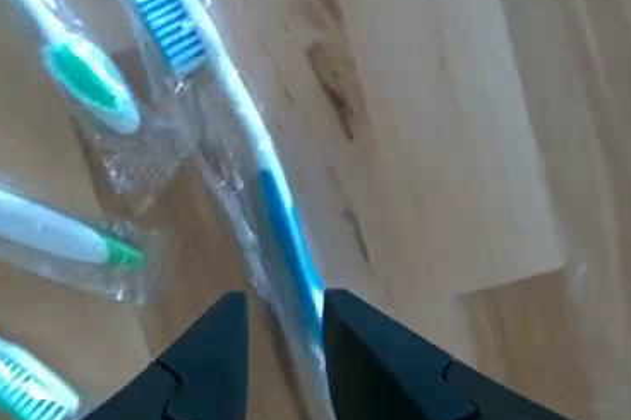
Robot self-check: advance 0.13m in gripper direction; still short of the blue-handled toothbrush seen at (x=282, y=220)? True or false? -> false
